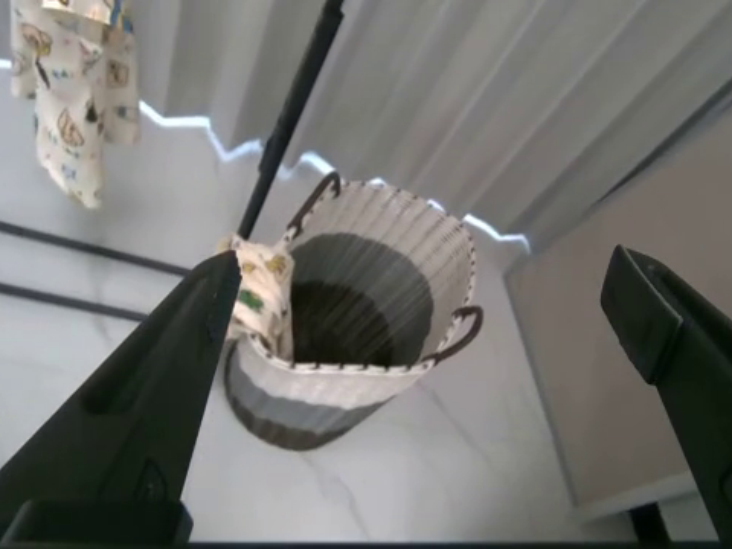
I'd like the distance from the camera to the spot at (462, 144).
4.8 ft
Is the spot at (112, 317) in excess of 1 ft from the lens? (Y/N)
Y
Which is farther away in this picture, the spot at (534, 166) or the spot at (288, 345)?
the spot at (534, 166)
